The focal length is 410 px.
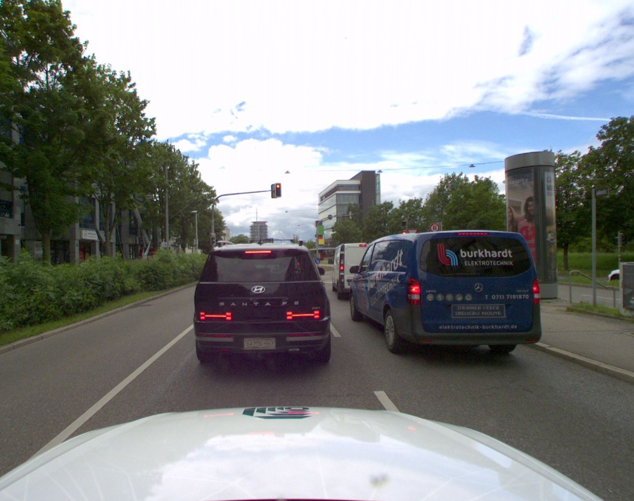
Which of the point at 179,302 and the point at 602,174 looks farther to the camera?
the point at 602,174

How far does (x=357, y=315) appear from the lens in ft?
31.2

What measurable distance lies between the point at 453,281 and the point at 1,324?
7.78 metres

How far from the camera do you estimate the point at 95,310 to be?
37.4 feet

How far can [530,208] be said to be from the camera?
14304 mm

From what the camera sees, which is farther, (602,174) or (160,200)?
(160,200)

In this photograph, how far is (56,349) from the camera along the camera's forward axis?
681 cm

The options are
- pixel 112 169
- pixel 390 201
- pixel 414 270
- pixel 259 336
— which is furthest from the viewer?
pixel 390 201

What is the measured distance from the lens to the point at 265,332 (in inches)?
195

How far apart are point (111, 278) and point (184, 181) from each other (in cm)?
3280

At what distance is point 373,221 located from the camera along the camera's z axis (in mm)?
67357

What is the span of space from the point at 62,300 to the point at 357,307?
24.4 ft

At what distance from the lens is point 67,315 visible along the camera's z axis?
33.8ft

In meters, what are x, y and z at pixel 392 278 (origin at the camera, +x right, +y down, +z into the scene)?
(1.10, 0.43, 6.36)

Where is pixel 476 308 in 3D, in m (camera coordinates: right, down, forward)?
(2.13, 0.78, 5.85)

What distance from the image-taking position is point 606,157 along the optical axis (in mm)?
36319

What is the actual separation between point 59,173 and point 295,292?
2000 cm

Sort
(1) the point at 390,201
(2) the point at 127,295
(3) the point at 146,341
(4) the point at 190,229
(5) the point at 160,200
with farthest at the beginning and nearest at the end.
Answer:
1. (1) the point at 390,201
2. (4) the point at 190,229
3. (5) the point at 160,200
4. (2) the point at 127,295
5. (3) the point at 146,341

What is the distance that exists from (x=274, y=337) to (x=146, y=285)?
13.4 m

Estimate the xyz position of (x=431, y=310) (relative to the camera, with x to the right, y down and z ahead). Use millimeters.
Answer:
(1499, 809, 5699)

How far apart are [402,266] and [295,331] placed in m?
2.07

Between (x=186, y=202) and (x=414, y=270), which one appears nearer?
(x=414, y=270)

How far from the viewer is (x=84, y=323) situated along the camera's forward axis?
9625 mm
